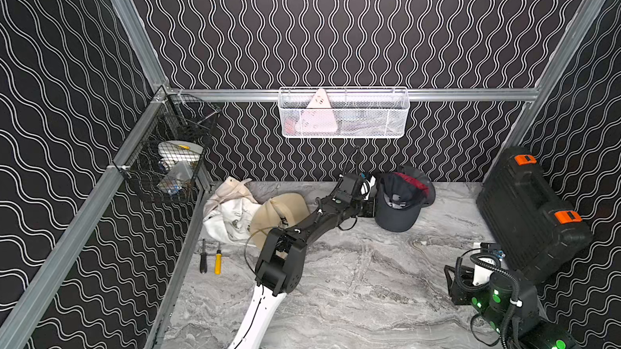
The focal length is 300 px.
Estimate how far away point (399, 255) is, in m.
1.02
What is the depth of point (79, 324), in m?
0.64
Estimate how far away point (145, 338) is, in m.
0.88
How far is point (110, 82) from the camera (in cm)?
72.8
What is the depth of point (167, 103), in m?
0.92
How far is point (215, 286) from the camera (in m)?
0.94
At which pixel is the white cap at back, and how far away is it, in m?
(231, 221), 1.047 m
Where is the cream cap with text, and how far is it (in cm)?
(231, 188), 115.2 cm
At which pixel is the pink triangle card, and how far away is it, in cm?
(318, 117), 88.4 cm
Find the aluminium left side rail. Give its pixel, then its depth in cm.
(25, 314), 49.1 cm
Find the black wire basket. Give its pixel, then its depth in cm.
(166, 163), 84.3 cm
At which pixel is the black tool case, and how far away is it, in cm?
(518, 210), 89.1 cm
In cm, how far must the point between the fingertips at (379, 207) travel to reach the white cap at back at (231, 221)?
52.4
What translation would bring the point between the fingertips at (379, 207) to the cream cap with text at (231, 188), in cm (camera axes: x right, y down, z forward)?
-55.8, -7.7, 12.3
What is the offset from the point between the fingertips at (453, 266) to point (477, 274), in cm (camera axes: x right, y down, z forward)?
1.7, 0.1, -8.4
